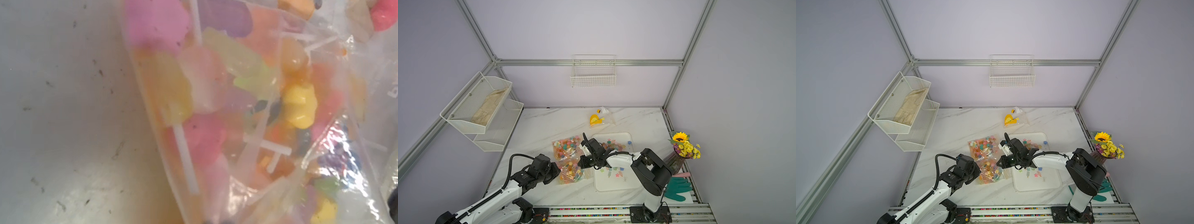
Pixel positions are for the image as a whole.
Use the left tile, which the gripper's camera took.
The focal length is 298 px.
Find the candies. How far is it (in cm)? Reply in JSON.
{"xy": [297, 102], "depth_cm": 14.2}
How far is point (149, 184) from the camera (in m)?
0.126
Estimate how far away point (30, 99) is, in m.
0.097
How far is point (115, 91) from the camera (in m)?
0.111
